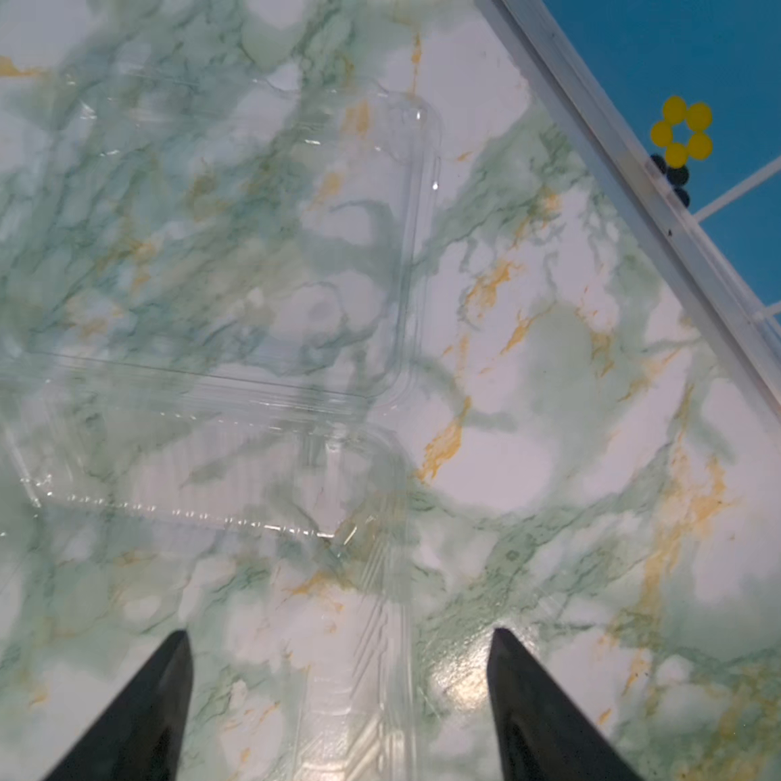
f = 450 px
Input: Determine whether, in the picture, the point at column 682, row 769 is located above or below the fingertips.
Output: below
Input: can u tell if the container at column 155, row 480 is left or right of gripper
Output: left
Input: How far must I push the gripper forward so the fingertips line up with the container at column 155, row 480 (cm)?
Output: 9.5
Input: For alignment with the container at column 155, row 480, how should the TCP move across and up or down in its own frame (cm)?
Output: left 7.4, down 2.8
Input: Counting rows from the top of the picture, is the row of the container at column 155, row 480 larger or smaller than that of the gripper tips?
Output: smaller
